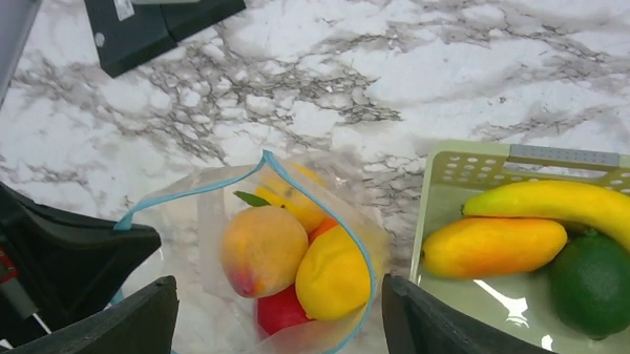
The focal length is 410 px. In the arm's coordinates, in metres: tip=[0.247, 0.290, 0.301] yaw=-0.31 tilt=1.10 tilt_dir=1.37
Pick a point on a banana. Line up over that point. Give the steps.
Banana: at (584, 204)
Spot straight below the gripper: (339, 307)
Error right in the image ≈ 0.194 m
Error up in the image ≈ 0.079 m
Image right, in the arm's axes = (cos(yaw), sin(yaw)) = (cos(-0.31), sin(-0.31)) = (0.952, -0.305)
Image up, in the arm's axes = (-sin(yaw), cos(yaw)) = (0.305, 0.952)
Move = error right × image right + error up × image up = 0.194 × (0.952, -0.305) + 0.079 × (0.305, 0.952) = (0.209, 0.016) m
Target = tip + move = (0.247, 0.290) + (0.209, 0.016) = (0.456, 0.306) m
Length of the move = √(0.209² + 0.016²) = 0.210 m
Lined up already (within 0.02 m)? 0.210 ≥ 0.02, so no
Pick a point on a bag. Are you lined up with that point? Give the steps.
Bag: at (225, 347)
Spot straight below the gripper: (339, 307)
Error right in the image ≈ -0.142 m
Error up in the image ≈ -0.035 m
Image right, in the arm's axes = (cos(yaw), sin(yaw)) = (cos(-0.31), sin(-0.31)) = (0.952, -0.305)
Image up, in the arm's axes = (-sin(yaw), cos(yaw)) = (0.305, 0.952)
Move = error right × image right + error up × image up = -0.142 × (0.952, -0.305) + (-0.035) × (0.305, 0.952) = (-0.146, 0.010) m
Target = tip + move = (0.247, 0.290) + (-0.146, 0.010) = (0.101, 0.300) m
Length of the move = √((-0.146)² + 0.010²) = 0.146 m
Lined up (within 0.02 m)? 0.146 ≥ 0.02, so no
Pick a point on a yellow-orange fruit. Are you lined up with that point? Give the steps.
Yellow-orange fruit: at (475, 247)
Spot straight below the gripper: (339, 307)
Error right in the image ≈ 0.109 m
Error up in the image ≈ 0.050 m
Image right, in the arm's axes = (cos(yaw), sin(yaw)) = (cos(-0.31), sin(-0.31)) = (0.952, -0.305)
Image up, in the arm's axes = (-sin(yaw), cos(yaw)) = (0.305, 0.952)
Move = error right × image right + error up × image up = 0.109 × (0.952, -0.305) + 0.050 × (0.305, 0.952) = (0.119, 0.014) m
Target = tip + move = (0.247, 0.290) + (0.119, 0.014) = (0.366, 0.304) m
Length of the move = √(0.119² + 0.014²) = 0.120 m
Lined up (within 0.02 m)? 0.120 ≥ 0.02, so no
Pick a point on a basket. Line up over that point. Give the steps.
Basket: at (511, 304)
Spot straight below the gripper: (339, 307)
Error right in the image ≈ 0.149 m
Error up in the image ≈ 0.005 m
Image right, in the arm's axes = (cos(yaw), sin(yaw)) = (cos(-0.31), sin(-0.31)) = (0.952, -0.305)
Image up, in the arm's axes = (-sin(yaw), cos(yaw)) = (0.305, 0.952)
Move = error right × image right + error up × image up = 0.149 × (0.952, -0.305) + 0.005 × (0.305, 0.952) = (0.143, -0.041) m
Target = tip + move = (0.247, 0.290) + (0.143, -0.041) = (0.390, 0.249) m
Length of the move = √(0.143² + (-0.041)²) = 0.149 m
Lined up already (within 0.02 m)? 0.149 ≥ 0.02, so no
